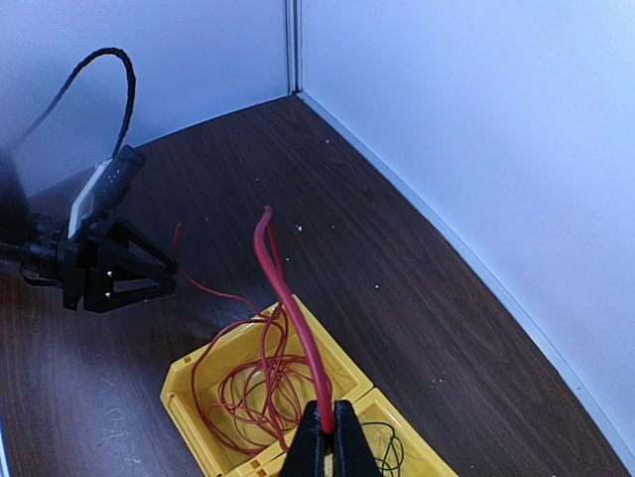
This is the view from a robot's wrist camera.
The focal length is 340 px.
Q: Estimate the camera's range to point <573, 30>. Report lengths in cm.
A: 21.5
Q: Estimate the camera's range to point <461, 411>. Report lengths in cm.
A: 32.3
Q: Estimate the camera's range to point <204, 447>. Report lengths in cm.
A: 25.9
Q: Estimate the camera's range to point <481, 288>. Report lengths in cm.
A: 42.4
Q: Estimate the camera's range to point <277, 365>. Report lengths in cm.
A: 34.0
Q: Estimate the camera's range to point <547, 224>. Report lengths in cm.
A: 33.7
